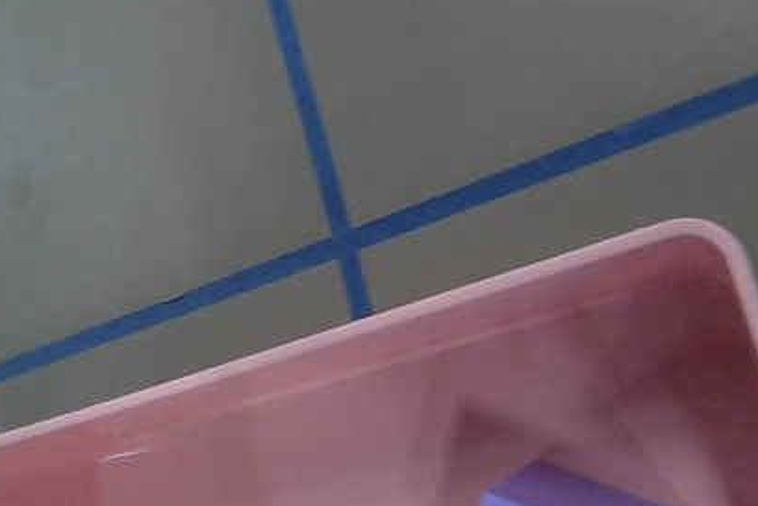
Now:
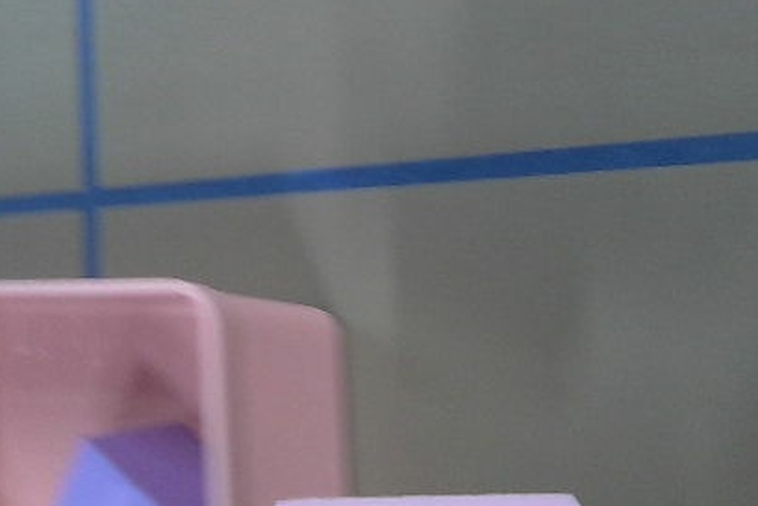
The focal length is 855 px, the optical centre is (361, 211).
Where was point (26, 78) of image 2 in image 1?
[338, 164]
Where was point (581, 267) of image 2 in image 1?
out of view
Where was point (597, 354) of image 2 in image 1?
out of view
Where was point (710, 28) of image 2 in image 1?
out of view
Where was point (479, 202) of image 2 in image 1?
out of view
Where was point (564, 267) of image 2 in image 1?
out of view
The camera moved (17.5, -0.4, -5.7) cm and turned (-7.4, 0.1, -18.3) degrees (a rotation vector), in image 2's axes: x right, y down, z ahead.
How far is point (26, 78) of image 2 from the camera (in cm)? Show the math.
Same point in image 1: (338, 164)
Lens distortion: small
Corrected for the turn = (338, 164) rotated by (7.4, -0.1, 18.3) degrees = (370, 49)
Parallax in x = 370 - 26 = 344 px
Pixels from centre = 370 - 361 = 9 px
Depth = (focal length × move right - pixels from centre × move ahead) / parallax = (855 × 17.5 - 9 × (-5.7)) / 344 = (14962.5 - (-51.3)) / 344 = 15013.8 / 344 = 43.6 cm
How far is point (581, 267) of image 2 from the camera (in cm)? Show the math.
Same point in image 1: out of view, so can't triangulate
Depth ≈ 30.9 cm
